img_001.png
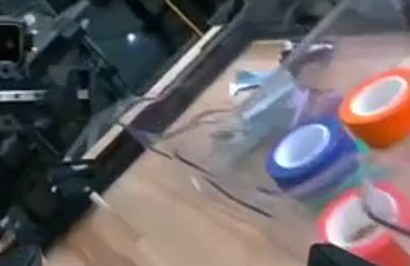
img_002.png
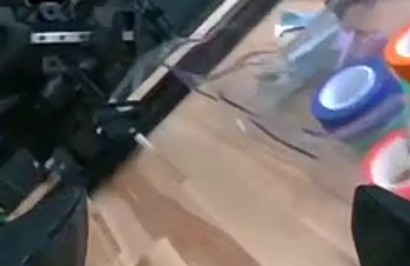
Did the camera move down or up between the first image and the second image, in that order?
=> Down
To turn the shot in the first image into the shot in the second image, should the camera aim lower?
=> Yes
